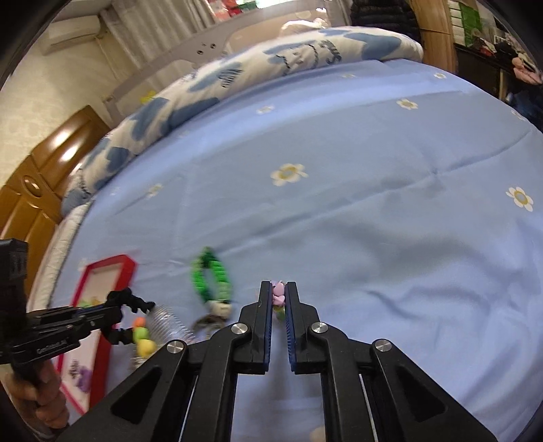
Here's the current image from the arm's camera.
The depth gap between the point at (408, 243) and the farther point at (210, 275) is 5.9 cm.
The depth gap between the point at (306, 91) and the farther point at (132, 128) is 16.7 cm.
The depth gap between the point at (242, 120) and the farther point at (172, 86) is 22.1 cm.
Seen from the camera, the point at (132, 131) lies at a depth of 65.5 cm.
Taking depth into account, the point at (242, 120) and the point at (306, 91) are 20.5 cm apart.
